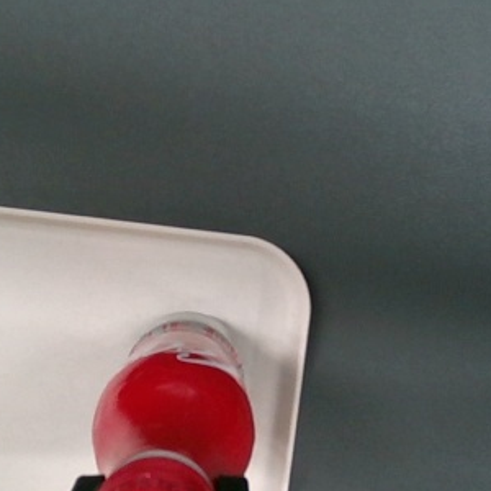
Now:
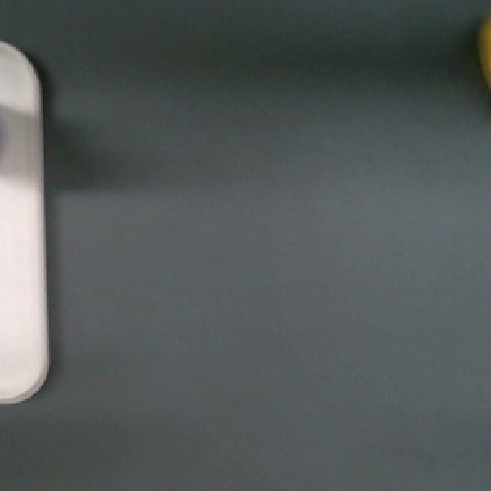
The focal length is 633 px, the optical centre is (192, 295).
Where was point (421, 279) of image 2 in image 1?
out of view
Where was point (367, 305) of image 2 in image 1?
out of view
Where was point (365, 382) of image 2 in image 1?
out of view
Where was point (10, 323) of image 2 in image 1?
out of view
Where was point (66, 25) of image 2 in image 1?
[359, 225]
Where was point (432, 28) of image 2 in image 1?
out of view
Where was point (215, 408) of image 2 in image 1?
out of view
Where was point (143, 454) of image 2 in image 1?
out of view
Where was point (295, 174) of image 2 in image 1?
out of view
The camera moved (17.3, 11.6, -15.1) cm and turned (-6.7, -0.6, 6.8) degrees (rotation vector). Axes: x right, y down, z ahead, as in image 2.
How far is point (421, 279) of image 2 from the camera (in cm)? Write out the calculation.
Same point in image 1: out of view, so can't triangulate
Estimated depth ≈ 48.2 cm
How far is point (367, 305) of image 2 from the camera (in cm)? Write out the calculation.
Same point in image 1: out of view, so can't triangulate
Estimated depth ≈ 48.4 cm
